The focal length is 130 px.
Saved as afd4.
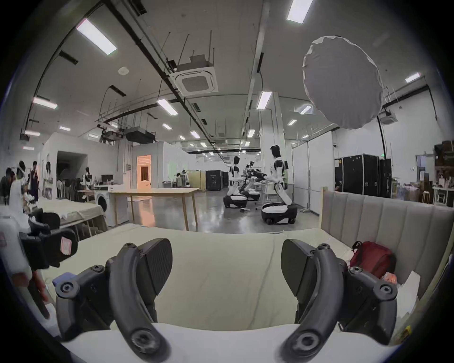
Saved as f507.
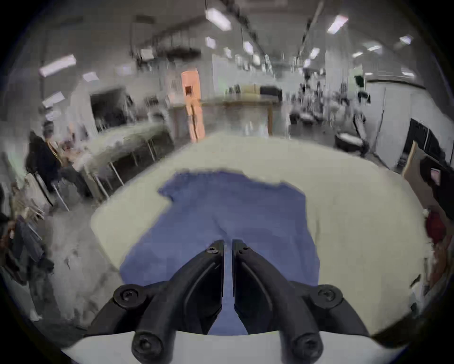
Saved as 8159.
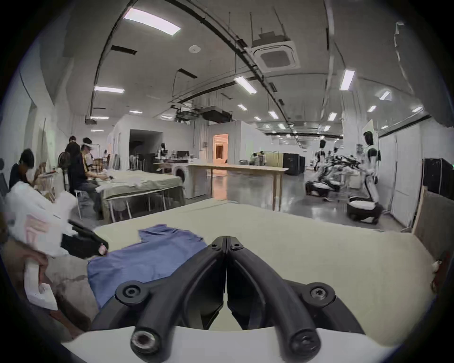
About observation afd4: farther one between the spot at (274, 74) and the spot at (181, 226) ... The spot at (274, 74)
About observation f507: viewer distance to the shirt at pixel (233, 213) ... 0.40 m
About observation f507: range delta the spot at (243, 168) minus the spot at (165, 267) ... 0.35 m
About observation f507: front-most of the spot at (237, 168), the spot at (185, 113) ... The spot at (237, 168)
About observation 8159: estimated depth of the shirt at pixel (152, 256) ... 0.45 m
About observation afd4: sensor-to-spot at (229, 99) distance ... 6.34 m
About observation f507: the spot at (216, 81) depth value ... 5.62 m
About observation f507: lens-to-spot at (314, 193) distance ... 0.45 m
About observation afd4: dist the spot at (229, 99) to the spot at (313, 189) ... 6.13 m
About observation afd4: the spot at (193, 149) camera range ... 8.61 m
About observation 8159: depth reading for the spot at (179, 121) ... 7.41 m
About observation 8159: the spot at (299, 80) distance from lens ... 4.71 m
